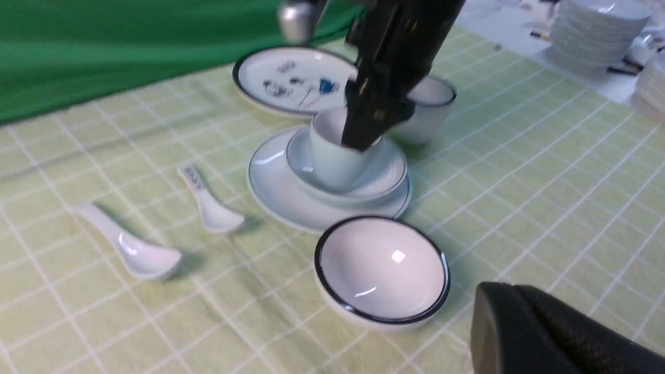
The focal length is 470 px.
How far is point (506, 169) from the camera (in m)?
0.59
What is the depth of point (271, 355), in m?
0.37
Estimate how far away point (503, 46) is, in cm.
85.3
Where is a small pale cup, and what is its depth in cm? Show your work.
Pixel: (340, 162)
Opposite edges: (310, 128), (365, 171)
Size in the image = √((365 − 310)² + (171 − 128)²) = 70 px
True size ≈ 6.9 cm
Depth = focal length × true size / size in the image = 470 × 6.9 / 70 = 46.3 cm
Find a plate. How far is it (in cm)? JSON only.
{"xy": [294, 208], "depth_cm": 47.8}
